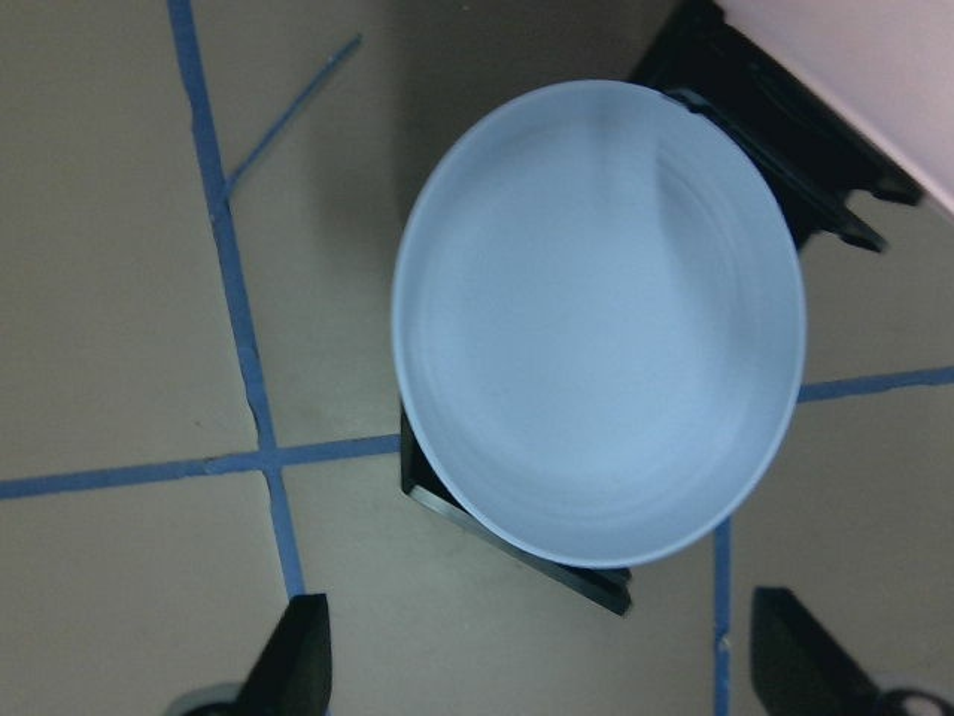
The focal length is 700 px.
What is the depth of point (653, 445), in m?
0.34
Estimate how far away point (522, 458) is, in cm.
33.1
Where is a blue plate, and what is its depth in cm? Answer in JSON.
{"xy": [598, 313], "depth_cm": 32.6}
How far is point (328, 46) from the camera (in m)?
0.31
